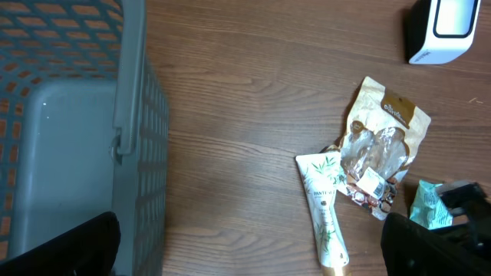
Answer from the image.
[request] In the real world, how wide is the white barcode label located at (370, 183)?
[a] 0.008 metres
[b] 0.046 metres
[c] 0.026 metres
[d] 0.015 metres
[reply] b
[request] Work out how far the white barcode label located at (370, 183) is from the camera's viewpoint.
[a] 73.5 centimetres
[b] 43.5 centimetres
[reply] b
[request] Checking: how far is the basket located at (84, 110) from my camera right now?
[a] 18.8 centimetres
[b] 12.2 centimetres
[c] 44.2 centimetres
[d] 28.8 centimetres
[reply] c
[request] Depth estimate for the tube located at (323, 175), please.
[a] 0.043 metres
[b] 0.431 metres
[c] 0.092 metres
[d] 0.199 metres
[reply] b
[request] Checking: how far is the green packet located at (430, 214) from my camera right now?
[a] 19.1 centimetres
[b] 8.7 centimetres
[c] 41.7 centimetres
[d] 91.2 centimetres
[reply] c
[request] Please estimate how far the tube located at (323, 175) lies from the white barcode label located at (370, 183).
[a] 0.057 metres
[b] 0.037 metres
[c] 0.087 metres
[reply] c
